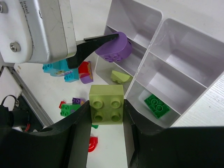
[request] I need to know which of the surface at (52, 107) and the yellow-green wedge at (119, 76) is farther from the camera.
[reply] the surface at (52, 107)
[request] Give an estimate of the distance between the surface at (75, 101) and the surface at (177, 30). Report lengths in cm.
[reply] 30.1 centimeters
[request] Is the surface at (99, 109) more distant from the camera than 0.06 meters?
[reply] yep
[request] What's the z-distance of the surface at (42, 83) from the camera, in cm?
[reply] 51.3 centimeters
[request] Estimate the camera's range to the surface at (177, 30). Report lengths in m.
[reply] 0.194 meters
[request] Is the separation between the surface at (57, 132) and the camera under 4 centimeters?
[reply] nope
